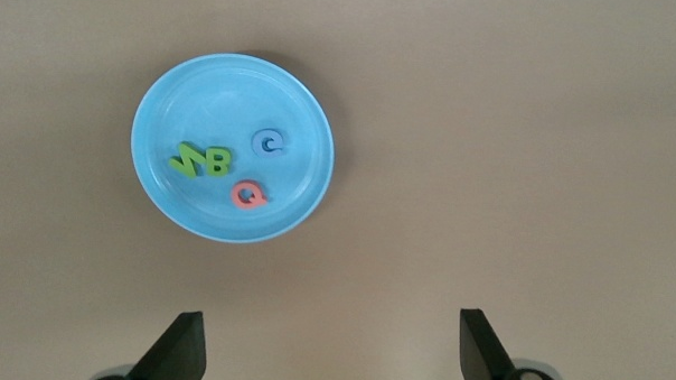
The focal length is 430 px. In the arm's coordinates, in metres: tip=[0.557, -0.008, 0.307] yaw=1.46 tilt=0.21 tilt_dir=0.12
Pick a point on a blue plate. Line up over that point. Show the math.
Blue plate: pixel (227, 119)
Where the gripper would land: (332, 130)
Offset right in the image ≈ -0.106 m
Offset up in the image ≈ 0.009 m
Image right, in the arm's axes = (cos(yaw), sin(yaw)) = (cos(1.46), sin(1.46)) = (0.111, 0.994)
Image up, in the arm's axes = (-sin(yaw), cos(yaw)) = (-0.994, 0.111)
Move = offset right · image right + offset up · image up = -0.106 · (0.111, 0.994) + 0.009 · (-0.994, 0.111) = (-0.021, -0.104) m
New position = tip + move = (0.557, -0.008) + (-0.021, -0.104) = (0.536, -0.112) m
Distance to move = √((-0.021)² + (-0.104)²) = 0.106 m
Already lined up (within 0.02 m)? 0.106 ≥ 0.02, so no
